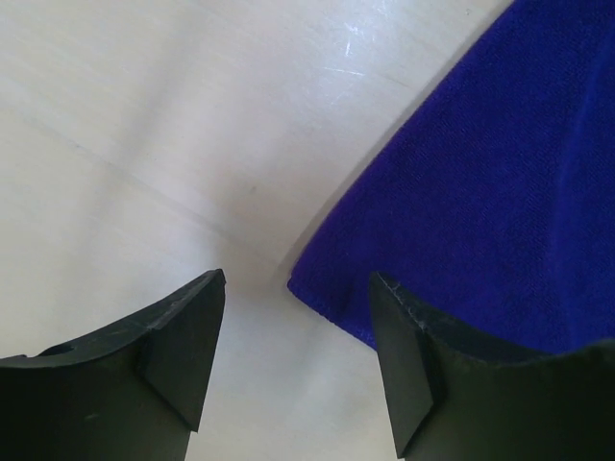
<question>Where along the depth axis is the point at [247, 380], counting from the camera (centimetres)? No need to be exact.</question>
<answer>The camera is 18 centimetres from the point at [247, 380].</answer>
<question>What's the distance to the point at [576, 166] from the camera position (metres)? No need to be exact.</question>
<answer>Looks like 0.16 metres.</answer>
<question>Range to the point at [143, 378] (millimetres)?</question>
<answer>It's about 74 millimetres away.</answer>
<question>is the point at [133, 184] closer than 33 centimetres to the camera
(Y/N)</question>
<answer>Y</answer>
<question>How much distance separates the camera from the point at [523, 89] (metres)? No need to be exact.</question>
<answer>The camera is 0.16 metres from the point at [523, 89].</answer>
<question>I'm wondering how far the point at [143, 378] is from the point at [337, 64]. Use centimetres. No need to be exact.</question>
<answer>Straight line: 14 centimetres.</answer>
